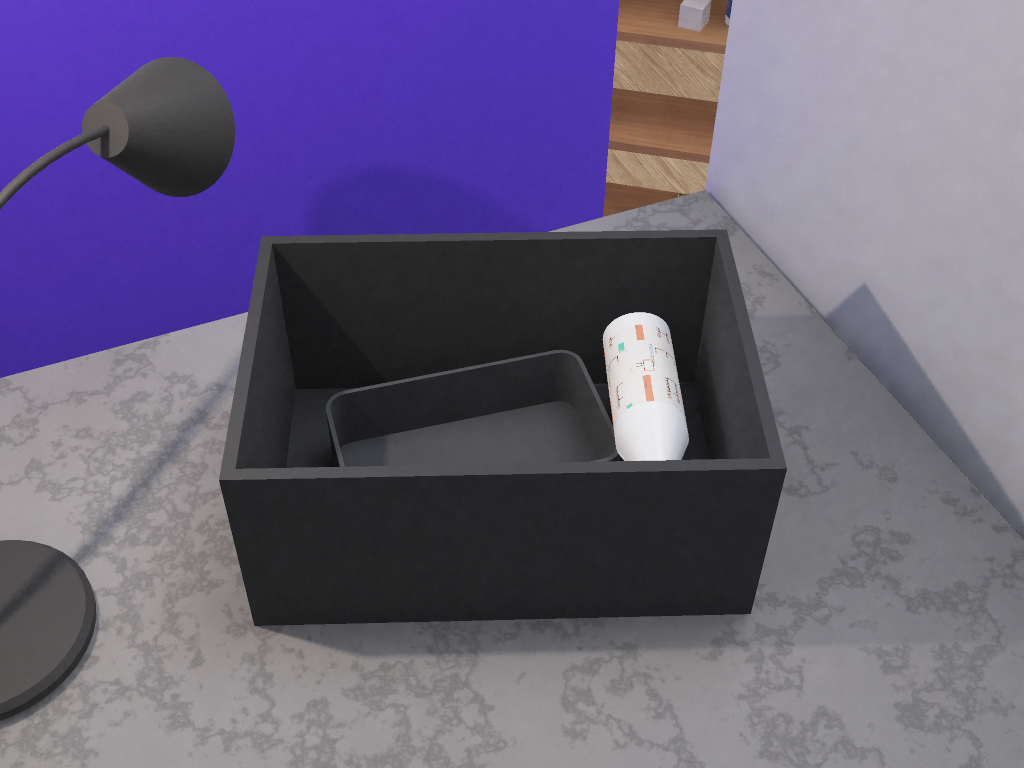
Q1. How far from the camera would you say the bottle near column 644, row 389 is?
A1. 96.9 cm

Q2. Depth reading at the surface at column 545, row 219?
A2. 161.2 cm

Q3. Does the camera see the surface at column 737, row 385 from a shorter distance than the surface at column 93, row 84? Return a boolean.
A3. true

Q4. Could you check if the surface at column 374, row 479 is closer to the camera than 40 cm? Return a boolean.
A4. false

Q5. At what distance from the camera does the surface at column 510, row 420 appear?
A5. 109.1 cm

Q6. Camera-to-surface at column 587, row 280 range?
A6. 104.1 cm

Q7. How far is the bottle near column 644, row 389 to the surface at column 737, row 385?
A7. 7.3 cm

